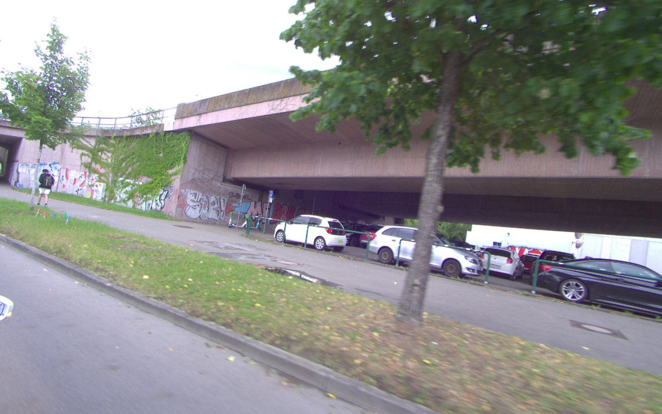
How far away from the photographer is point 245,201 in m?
25.9

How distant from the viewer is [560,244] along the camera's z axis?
140 ft

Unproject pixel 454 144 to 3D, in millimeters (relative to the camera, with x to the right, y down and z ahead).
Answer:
(1983, -1113, 5517)

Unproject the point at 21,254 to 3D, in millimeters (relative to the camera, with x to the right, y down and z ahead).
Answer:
(-6258, 741, 6846)

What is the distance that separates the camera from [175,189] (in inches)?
861

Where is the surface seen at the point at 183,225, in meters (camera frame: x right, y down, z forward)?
(-8.32, 0.50, 18.94)

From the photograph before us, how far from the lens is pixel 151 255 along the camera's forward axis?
7.25 m

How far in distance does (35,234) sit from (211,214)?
52.7ft

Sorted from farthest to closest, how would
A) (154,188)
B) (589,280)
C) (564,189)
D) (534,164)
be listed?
(154,188), (564,189), (534,164), (589,280)

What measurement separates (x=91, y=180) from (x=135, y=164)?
19.4ft

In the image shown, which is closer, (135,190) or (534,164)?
(534,164)

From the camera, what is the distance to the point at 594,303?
10.5 meters

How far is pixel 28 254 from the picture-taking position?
265 inches

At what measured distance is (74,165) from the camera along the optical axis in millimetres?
28823

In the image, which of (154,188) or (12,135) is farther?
(12,135)

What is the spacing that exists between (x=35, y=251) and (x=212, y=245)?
17.1 ft

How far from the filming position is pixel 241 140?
2204 cm

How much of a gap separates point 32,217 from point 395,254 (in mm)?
12460

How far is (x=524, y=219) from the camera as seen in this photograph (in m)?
26.9

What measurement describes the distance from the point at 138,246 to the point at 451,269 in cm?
945

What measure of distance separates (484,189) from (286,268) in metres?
12.3

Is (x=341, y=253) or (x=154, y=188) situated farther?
(x=154, y=188)

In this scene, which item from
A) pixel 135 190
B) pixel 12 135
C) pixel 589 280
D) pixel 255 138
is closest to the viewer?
pixel 589 280
